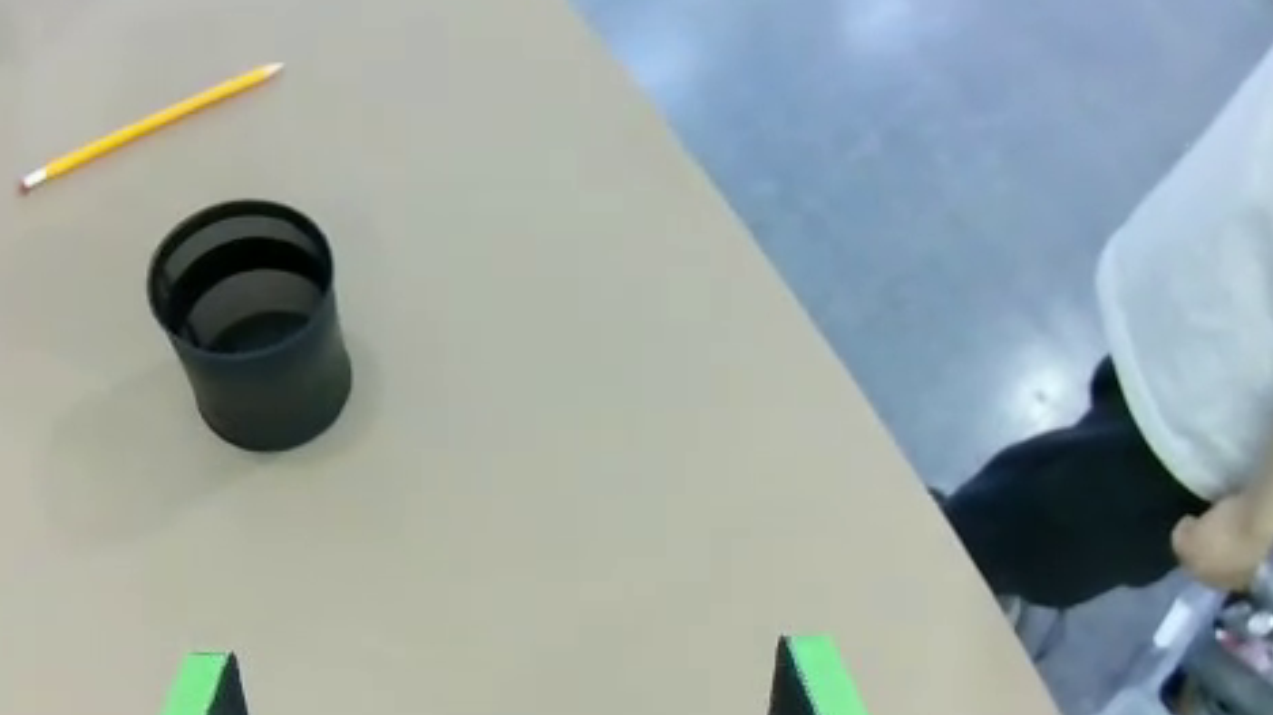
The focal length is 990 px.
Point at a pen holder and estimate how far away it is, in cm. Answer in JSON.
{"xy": [240, 281], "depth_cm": 48.1}
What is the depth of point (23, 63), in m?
0.61
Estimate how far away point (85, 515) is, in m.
0.47
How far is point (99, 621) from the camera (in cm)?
44.3
